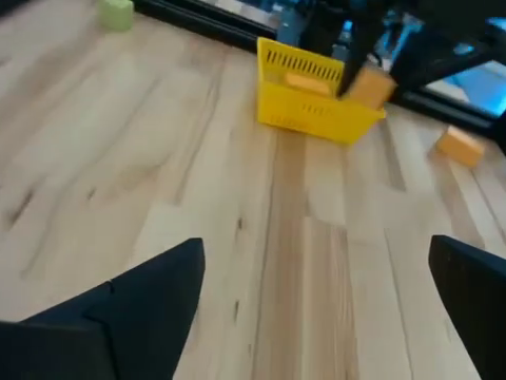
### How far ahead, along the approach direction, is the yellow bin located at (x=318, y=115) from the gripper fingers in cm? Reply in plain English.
About 30.0 centimeters.

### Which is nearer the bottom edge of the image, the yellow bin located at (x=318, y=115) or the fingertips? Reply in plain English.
The fingertips are closer to the bottom edge than the yellow bin located at (x=318, y=115).

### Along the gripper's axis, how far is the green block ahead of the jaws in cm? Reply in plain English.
That'd be 37.3 centimeters.

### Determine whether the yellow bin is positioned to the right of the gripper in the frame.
yes

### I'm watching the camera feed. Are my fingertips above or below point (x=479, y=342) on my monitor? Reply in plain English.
The fingertips appear above point (x=479, y=342) in the image.

